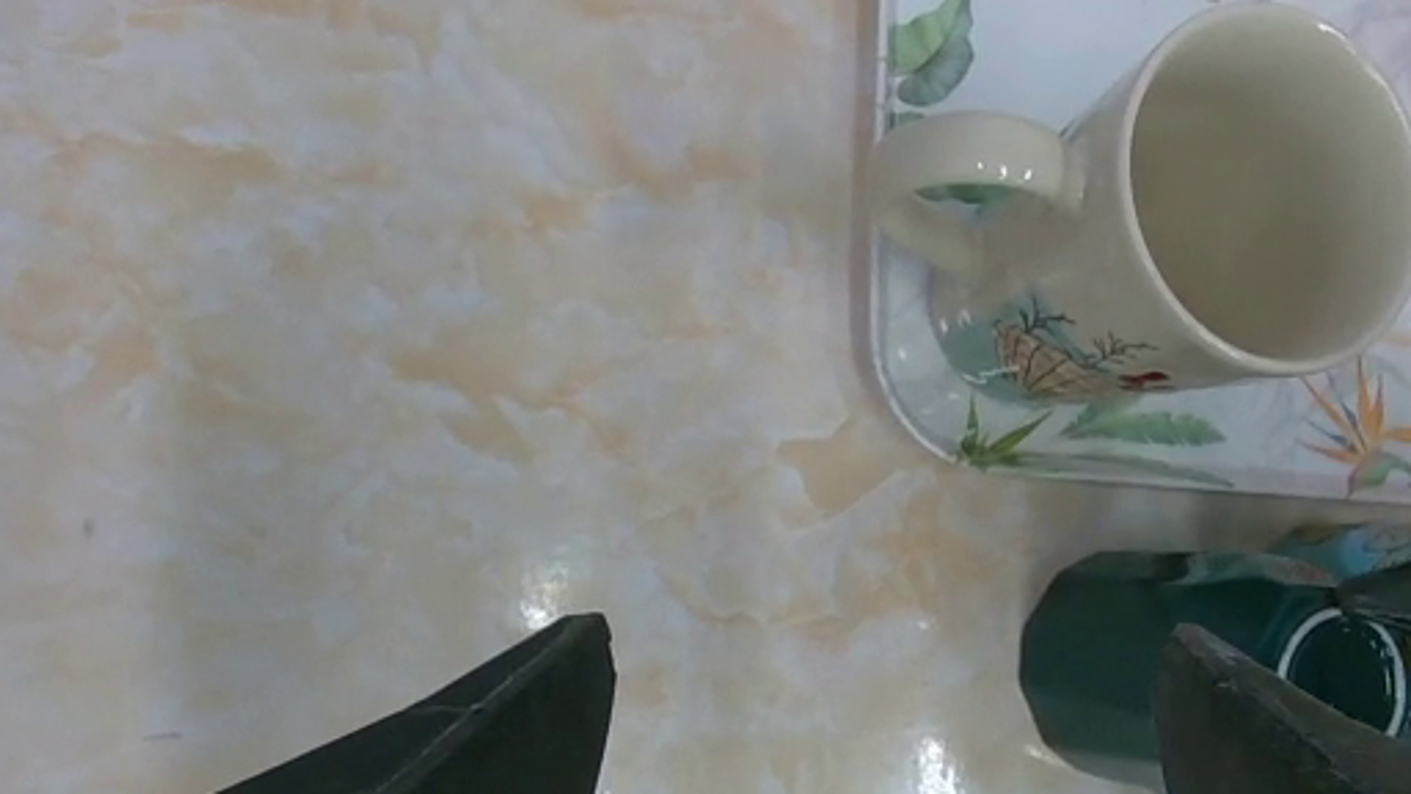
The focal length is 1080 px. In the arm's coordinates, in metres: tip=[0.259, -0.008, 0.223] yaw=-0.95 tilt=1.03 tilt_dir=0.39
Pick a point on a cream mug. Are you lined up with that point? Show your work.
Cream mug: pixel (1219, 230)
Where the gripper would land, going straight down: (654, 649)
Gap right in the picture ≈ 0.155 m
Gap up in the picture ≈ 0.126 m
Picture right, in the arm's axes = (cos(yaw), sin(yaw)) = (cos(-0.95), sin(-0.95)) = (0.582, -0.813)
Picture up, in the arm's axes = (-sin(yaw), cos(yaw)) = (0.813, 0.582)
Move = gap right * picture right + gap up * picture up = 0.155 * (0.582, -0.813) + 0.126 * (0.813, 0.582) = (0.193, -0.053) m
Target = tip + move = (0.259, -0.008) + (0.193, -0.053) = (0.452, -0.061) m
Length of the move = sqrt(0.193^2 + (-0.053)^2) = 0.200 m
Lined up (within 0.02 m)? 0.200 >= 0.02, so no
